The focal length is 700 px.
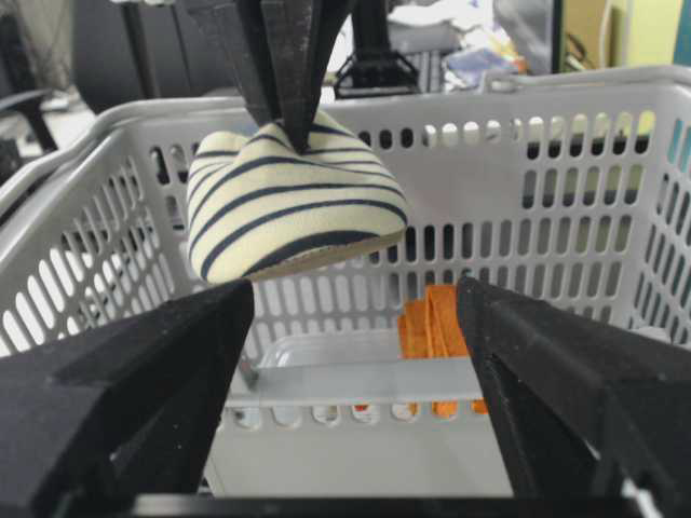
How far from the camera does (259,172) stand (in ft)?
0.745

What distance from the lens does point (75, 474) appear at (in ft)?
0.256

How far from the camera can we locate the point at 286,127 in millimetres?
240

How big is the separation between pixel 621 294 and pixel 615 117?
132 mm

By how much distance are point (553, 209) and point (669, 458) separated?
411 millimetres

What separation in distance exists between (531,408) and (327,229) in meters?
0.104

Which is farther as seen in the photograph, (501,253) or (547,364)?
(501,253)

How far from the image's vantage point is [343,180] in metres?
0.227

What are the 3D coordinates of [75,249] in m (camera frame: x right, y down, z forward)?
(-0.138, -0.010, 0.364)

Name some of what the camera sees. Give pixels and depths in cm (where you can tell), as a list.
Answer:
- shopping basket [561,162]
- slipper [294,199]: 21.9 cm

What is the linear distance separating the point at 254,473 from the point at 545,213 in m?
0.269

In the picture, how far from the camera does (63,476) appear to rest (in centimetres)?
7.7

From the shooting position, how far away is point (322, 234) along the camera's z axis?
21.4cm

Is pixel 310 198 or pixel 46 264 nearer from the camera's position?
pixel 310 198

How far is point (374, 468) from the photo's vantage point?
1.015 feet

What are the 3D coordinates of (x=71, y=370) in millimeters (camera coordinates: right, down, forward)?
(-34, 13, 89)

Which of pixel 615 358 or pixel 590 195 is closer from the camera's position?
pixel 615 358

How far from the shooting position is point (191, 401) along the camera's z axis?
0.127 metres
